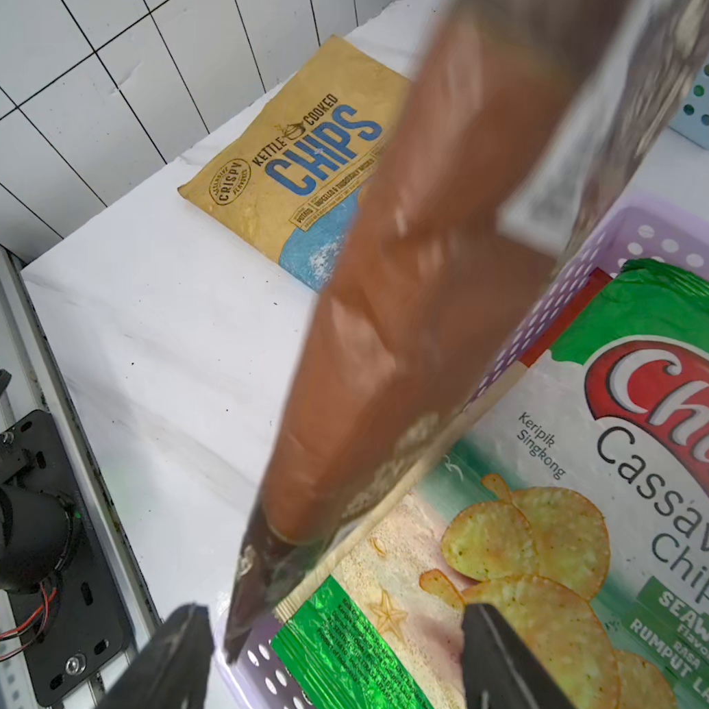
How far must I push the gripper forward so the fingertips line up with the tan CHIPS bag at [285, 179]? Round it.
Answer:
Roughly 36cm
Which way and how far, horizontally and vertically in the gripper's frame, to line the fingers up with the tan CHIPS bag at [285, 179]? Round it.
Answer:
Left 5cm and up 4cm
